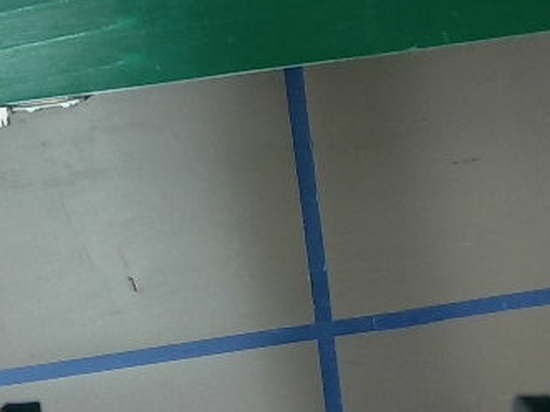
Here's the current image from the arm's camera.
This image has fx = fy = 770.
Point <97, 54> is 7.2 centimetres above the work surface.
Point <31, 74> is 7.2 centimetres above the work surface.
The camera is 40.1 centimetres above the work surface.
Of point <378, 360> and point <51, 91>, point <51, 91> is higher.
